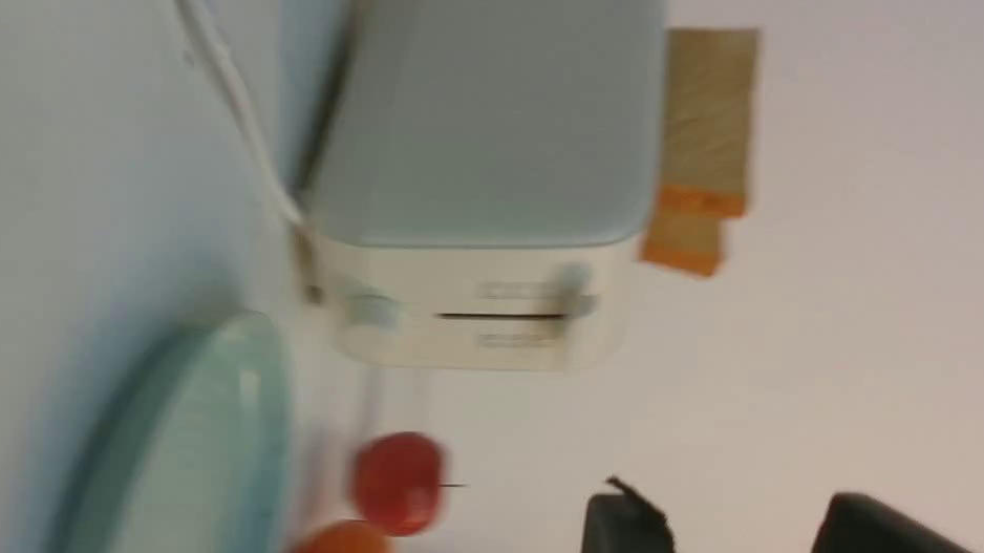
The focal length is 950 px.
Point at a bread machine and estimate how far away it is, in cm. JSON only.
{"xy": [487, 101], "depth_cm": 43.9}
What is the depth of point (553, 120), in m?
0.427
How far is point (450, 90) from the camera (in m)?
0.447
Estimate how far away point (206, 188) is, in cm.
32.1
